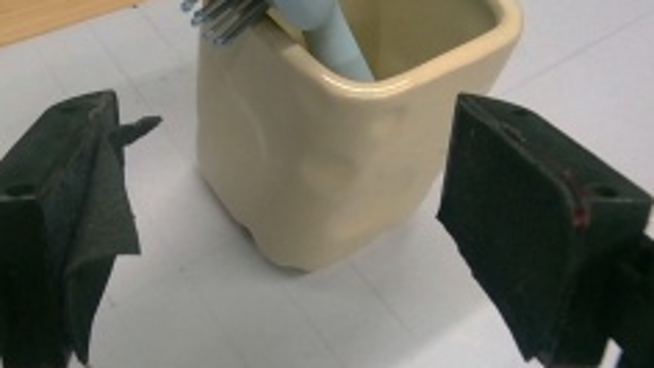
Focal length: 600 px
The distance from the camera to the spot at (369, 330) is 0.236m.
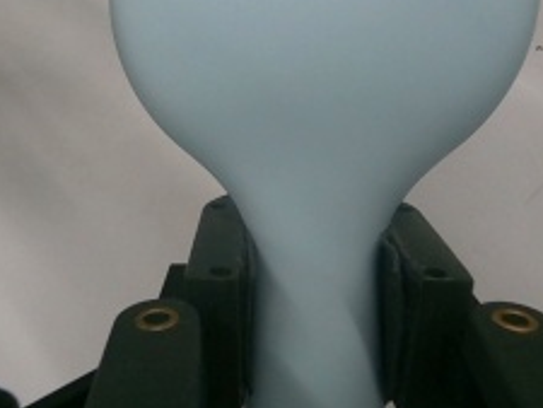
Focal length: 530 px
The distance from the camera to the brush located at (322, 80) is 0.073m.
